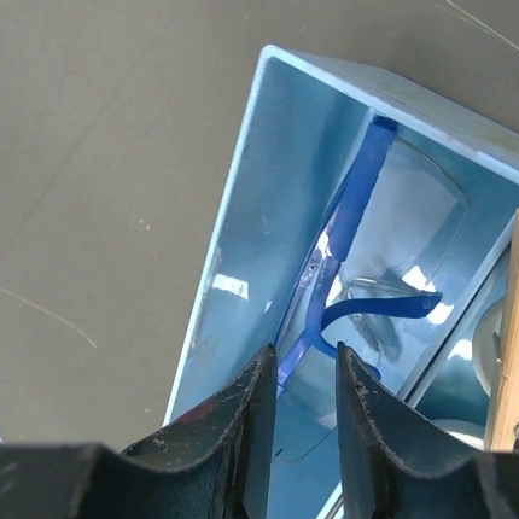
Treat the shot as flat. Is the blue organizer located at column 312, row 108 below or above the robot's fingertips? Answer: above
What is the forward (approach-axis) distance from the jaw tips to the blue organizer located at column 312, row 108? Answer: 5.6 centimeters
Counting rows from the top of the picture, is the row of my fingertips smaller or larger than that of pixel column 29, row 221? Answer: larger
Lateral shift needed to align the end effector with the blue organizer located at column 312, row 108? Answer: right: 0.2 centimeters
